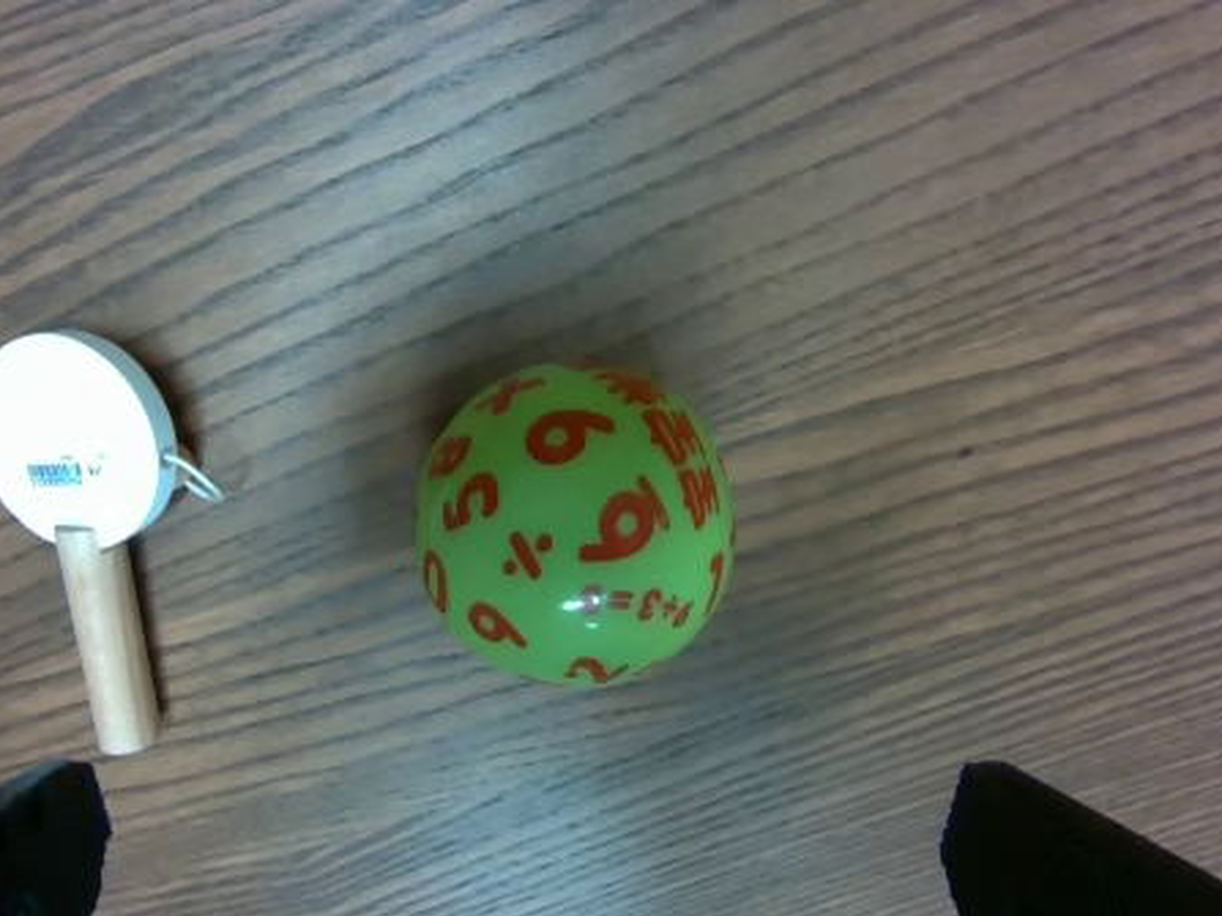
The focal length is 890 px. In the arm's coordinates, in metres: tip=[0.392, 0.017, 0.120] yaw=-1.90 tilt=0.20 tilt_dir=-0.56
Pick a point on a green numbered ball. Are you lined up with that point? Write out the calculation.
Green numbered ball: pixel (578, 493)
Going straight down, the gripper lands at: (496, 601)
Offset right in the picture: about 0.014 m
Offset up in the picture: about 0.020 m
Picture right, in the arm's axes = (cos(yaw), sin(yaw)) = (cos(-1.90), sin(-1.90)) = (-0.323, -0.946)
Picture up, in the arm's axes = (-sin(yaw), cos(yaw)) = (0.946, -0.323)
Move = offset right * picture right + offset up * picture up = 0.014 * (-0.323, -0.946) + 0.020 * (0.946, -0.323) = (0.014, -0.020) m
Goal = tip + move = (0.392, 0.017) + (0.014, -0.020) = (0.406, -0.003) m
Length of the move = sqrt(0.014^2 + (-0.020)^2) = 0.024 m
Lined up (within 0.02 m)? 0.024 >= 0.02, so no
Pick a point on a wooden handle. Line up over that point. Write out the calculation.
Wooden handle: pixel (97, 570)
Going straight down, the gripper lands at: (496, 601)
Offset right in the picture: about -0.092 m
Offset up in the picture: about -0.010 m (measured in the arm's xy plane; from this camera angle, the point appears above the landing spot)
Picture right, in the arm's axes = (cos(yaw), sin(yaw)) = (cos(-1.90), sin(-1.90)) = (-0.323, -0.946)
Picture up, in the arm's axes = (-sin(yaw), cos(yaw)) = (0.946, -0.323)
Move = offset right * picture right + offset up * picture up = -0.092 * (-0.323, -0.946) + (-0.010) * (0.946, -0.323) = (0.020, 0.090) m
Goal = tip + move = (0.392, 0.017) + (0.020, 0.090) = (0.412, 0.107) m
Length of the move = sqrt(0.020^2 + 0.090^2) = 0.092 m
Lined up before the move (within 0.02 m)? 0.092 >= 0.02, so no
